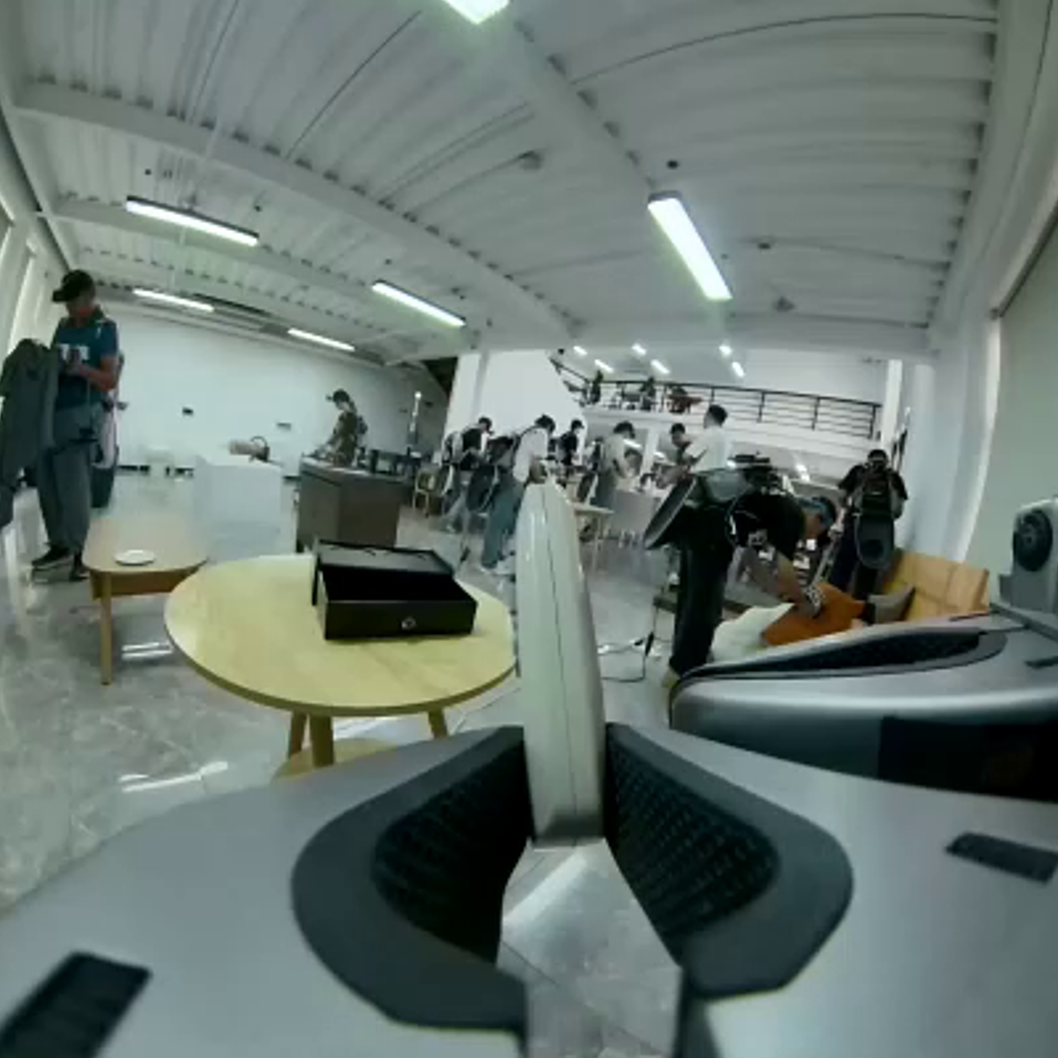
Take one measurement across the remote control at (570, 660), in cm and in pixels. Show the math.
Actual span ≈ 2.2 cm
Edge pixels: (520, 666), (599, 658)
Span in pixels = √((599 - 520)² + (666 - 658)²) = 79 px
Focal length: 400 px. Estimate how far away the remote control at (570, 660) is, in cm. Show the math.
Distance = focal length × actual span / span in pixels = 400 × 2.2 / 79 = 11.1 cm
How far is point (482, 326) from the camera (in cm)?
493.9
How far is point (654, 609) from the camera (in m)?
3.320
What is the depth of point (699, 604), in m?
1.967
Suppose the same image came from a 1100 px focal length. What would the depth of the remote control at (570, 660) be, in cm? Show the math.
Distance = focal length × actual span / span in pixels = 1100 × 2.2 / 79 = 30.6 cm
